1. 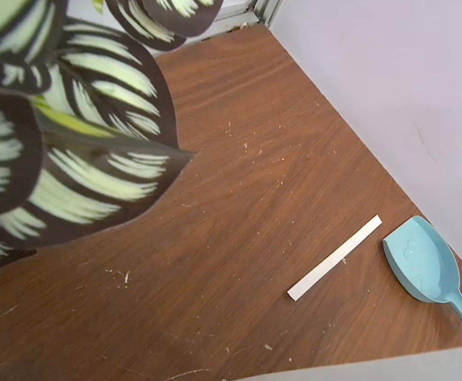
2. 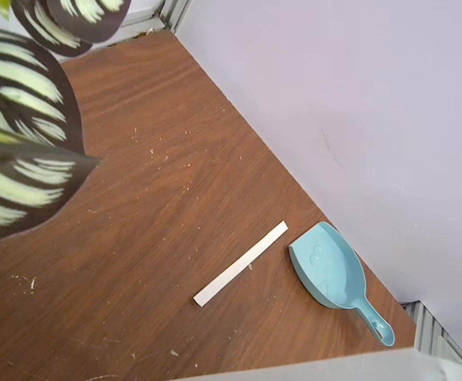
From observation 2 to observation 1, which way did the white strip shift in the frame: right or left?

right

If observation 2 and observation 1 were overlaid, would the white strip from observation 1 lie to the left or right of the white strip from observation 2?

right

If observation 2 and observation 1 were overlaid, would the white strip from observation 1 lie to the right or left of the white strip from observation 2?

right

